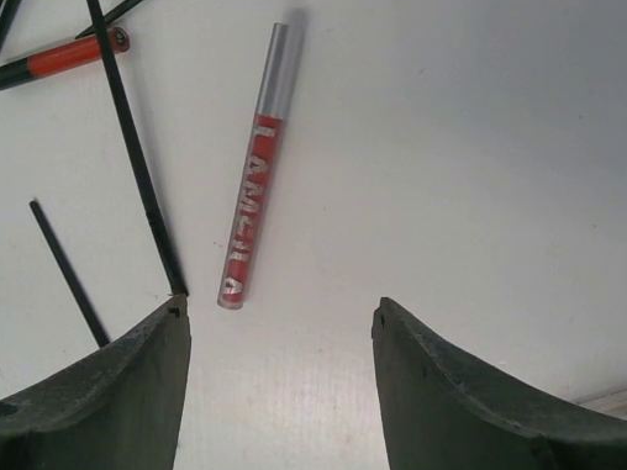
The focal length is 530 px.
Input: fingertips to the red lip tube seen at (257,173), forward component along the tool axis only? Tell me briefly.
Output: 9.7 cm along the approach axis.
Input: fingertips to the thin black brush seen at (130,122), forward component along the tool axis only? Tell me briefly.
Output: 14.0 cm along the approach axis.
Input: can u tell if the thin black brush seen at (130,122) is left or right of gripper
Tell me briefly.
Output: Looks like left.
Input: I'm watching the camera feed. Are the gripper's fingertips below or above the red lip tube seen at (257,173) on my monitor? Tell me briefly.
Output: In the shot, the gripper's fingertips are below the red lip tube seen at (257,173).
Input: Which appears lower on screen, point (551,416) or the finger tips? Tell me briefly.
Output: Point (551,416) is lower in the picture.
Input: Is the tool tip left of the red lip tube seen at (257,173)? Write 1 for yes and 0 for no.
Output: 0
